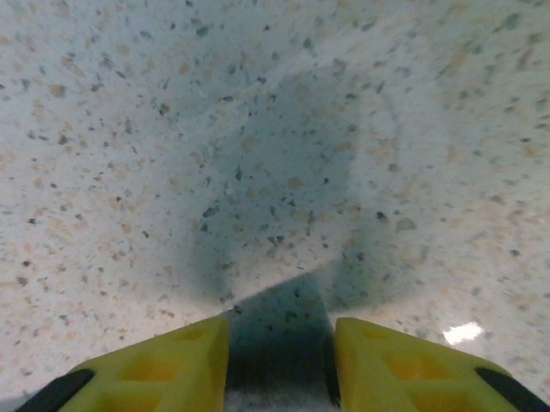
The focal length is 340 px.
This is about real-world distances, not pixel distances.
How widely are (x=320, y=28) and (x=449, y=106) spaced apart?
0.037 metres

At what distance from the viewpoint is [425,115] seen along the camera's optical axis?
3.33 inches

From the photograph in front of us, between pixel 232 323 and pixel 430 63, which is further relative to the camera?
pixel 232 323

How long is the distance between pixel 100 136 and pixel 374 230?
0.079 meters

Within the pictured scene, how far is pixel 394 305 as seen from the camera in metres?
0.098

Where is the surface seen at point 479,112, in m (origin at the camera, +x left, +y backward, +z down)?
(-0.051, -0.083, -0.024)

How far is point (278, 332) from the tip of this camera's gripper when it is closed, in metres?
0.011

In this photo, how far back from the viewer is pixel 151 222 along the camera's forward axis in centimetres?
9.7

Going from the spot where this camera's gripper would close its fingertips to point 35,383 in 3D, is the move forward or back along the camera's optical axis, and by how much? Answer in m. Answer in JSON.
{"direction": "forward", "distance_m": 0.021}

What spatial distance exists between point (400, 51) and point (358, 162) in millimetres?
29

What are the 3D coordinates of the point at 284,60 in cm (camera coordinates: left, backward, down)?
(-0.2, -8.3, -3.7)

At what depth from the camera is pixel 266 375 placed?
0.107 metres

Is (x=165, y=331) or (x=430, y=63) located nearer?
(x=430, y=63)

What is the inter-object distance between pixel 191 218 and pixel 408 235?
61mm

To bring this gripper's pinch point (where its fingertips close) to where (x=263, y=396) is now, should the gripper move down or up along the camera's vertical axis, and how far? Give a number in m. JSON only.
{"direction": "down", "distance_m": 0.027}

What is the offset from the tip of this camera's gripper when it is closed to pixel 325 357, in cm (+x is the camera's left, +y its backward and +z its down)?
(-1.4, -1.1, 1.2)

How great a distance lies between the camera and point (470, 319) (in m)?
0.098

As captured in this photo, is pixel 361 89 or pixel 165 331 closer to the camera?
pixel 361 89

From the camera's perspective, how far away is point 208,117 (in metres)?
0.088

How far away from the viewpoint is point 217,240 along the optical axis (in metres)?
0.097

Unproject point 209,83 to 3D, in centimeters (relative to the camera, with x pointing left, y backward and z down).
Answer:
(1.7, -8.6, -3.2)

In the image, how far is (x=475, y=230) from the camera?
0.091 metres

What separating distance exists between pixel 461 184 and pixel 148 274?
0.092m

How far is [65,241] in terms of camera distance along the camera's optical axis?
100 mm

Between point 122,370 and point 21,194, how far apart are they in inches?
2.58
